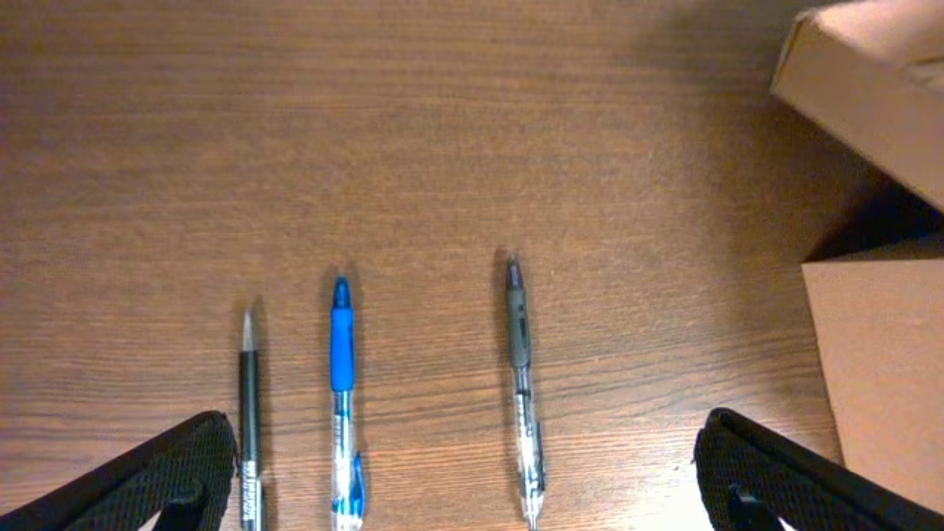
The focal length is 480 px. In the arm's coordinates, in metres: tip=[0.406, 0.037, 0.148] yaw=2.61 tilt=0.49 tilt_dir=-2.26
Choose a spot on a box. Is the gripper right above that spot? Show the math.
Box: at (860, 68)
Where the gripper would land: (446, 340)
Offset right in the image ≈ 0.182 m
Offset up in the image ≈ 0.129 m
Image right, in the arm's axes = (cos(yaw), sin(yaw)) = (cos(2.61), sin(2.61)) = (-0.862, 0.507)
Image up, in the arm's axes = (-sin(yaw), cos(yaw)) = (-0.507, -0.862)
Move = offset right × image right + offset up × image up = 0.182 × (-0.862, 0.507) + 0.129 × (-0.507, -0.862) = (-0.222, -0.019) m
Target = tip + move = (0.406, 0.037) + (-0.222, -0.019) = (0.184, 0.018) m
Length of the move = √((-0.222)² + (-0.019)²) = 0.223 m
Lined up (within 0.02 m)? 0.223 ≥ 0.02, so no
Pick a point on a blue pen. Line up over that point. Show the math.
Blue pen: at (348, 494)
Where the gripper would land: (446, 340)
Offset right in the image ≈ -0.048 m
Offset up in the image ≈ -0.077 m
Image right, in the arm's axes = (cos(yaw), sin(yaw)) = (cos(2.61), sin(2.61)) = (-0.862, 0.507)
Image up, in the arm's axes = (-sin(yaw), cos(yaw)) = (-0.507, -0.862)
Move = offset right × image right + offset up × image up = -0.048 × (-0.862, 0.507) + (-0.077) × (-0.507, -0.862) = (0.080, 0.042) m
Target = tip + move = (0.406, 0.037) + (0.080, 0.042) = (0.486, 0.079) m
Length of the move = √(0.080² + 0.042²) = 0.090 m
Lined up before the move (within 0.02 m)? 0.090 ≥ 0.02, so no
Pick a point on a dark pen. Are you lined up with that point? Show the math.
Dark pen: at (251, 466)
Where the gripper would land: (446, 340)
Offset right in the image ≈ -0.096 m
Offset up in the image ≈ -0.062 m
Image right, in the arm's axes = (cos(yaw), sin(yaw)) = (cos(2.61), sin(2.61)) = (-0.862, 0.507)
Image up, in the arm's axes = (-sin(yaw), cos(yaw)) = (-0.507, -0.862)
Move = offset right × image right + offset up × image up = -0.096 × (-0.862, 0.507) + (-0.062) × (-0.507, -0.862) = (0.114, 0.005) m
Target = tip + move = (0.406, 0.037) + (0.114, 0.005) = (0.520, 0.042) m
Length of the move = √(0.114² + 0.005²) = 0.114 m
Lined up (within 0.02 m)? 0.114 ≥ 0.02, so no
